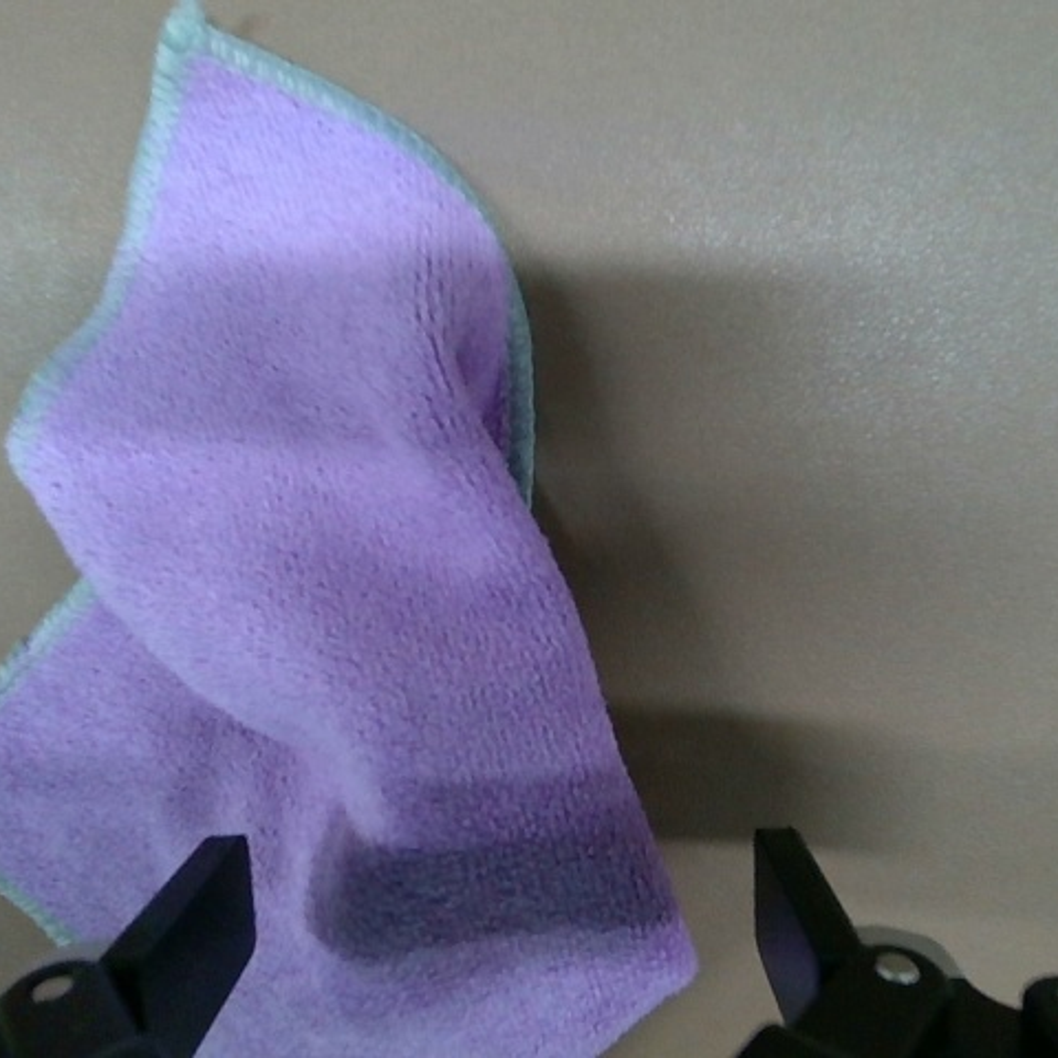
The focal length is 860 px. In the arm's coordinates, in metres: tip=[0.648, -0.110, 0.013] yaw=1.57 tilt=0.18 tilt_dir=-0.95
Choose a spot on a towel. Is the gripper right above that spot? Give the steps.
Towel: pixel (316, 651)
Going straight down, the gripper lands at: (506, 842)
Gap right in the picture: about -0.031 m
Gap up in the picture: about 0.041 m
Picture right, in the arm's axes = (cos(yaw), sin(yaw)) = (cos(1.57), sin(1.57)) = (0.001, 1.000)
Picture up, in the arm's axes = (-sin(yaw), cos(yaw)) = (-1.000, 0.001)
Move = gap right * picture right + gap up * picture up = -0.031 * (0.001, 1.000) + 0.041 * (-1.000, 0.001) = (-0.041, -0.031) m
Goal = tip + move = (0.648, -0.110) + (-0.041, -0.031) = (0.607, -0.141) m
Length of the move = sqrt((-0.041)^2 + (-0.031)^2) = 0.051 m
Lined up (within 0.02 m)? 0.051 >= 0.02, so no
